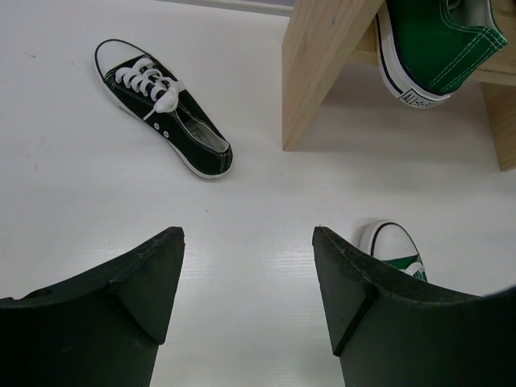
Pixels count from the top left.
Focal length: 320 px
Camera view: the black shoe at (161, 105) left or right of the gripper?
My answer: left.

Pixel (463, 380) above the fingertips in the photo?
No.

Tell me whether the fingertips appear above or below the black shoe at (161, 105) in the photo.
In the photo, the fingertips are below the black shoe at (161, 105).

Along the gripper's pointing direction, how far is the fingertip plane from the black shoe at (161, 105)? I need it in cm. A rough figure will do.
The black shoe at (161, 105): 23 centimetres.

